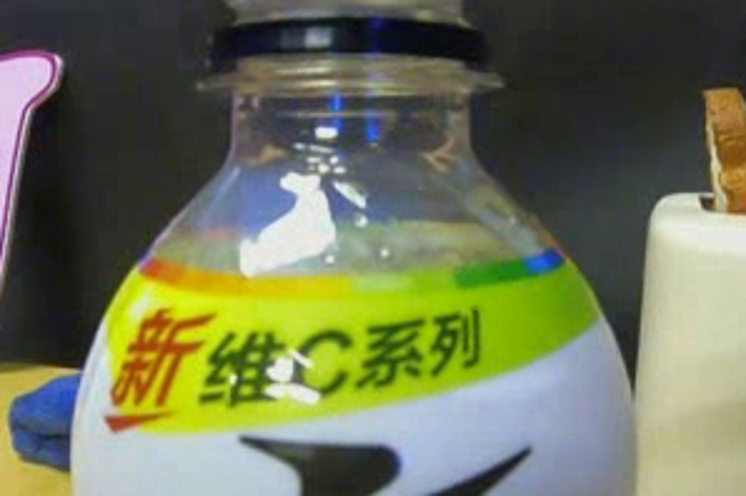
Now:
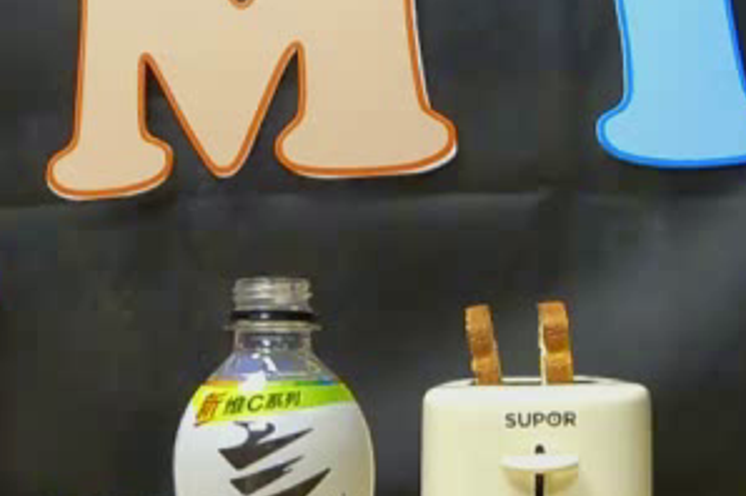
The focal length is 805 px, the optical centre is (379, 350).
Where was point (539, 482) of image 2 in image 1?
out of view
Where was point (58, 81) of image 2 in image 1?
out of view
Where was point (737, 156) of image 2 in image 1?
out of view
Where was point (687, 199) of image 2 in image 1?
out of view
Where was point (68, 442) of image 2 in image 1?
hidden
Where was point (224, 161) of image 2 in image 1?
out of view
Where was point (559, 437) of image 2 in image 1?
out of view
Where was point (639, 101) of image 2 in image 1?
out of view
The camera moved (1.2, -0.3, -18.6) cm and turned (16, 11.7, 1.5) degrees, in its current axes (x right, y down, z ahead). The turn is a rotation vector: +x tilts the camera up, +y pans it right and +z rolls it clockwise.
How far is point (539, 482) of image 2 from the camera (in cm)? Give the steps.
Same point in image 1: out of view, so can't triangulate
Estimated depth ≈ 40.9 cm
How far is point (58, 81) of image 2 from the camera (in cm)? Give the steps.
Same point in image 1: out of view, so can't triangulate
Estimated depth ≈ 77.0 cm
